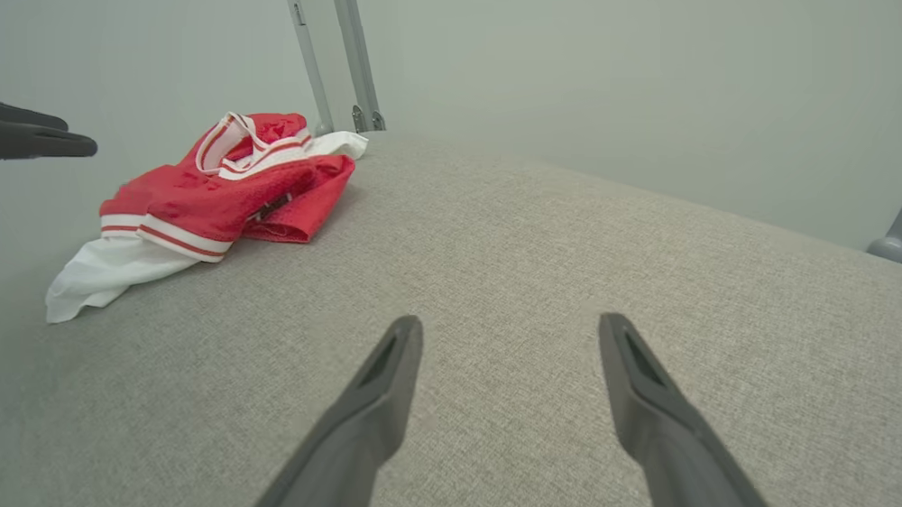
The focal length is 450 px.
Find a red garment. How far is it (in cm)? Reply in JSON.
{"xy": [252, 186], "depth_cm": 30.6}
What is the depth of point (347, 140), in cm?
44.8
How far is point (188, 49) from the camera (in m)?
0.681
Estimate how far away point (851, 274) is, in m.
0.284
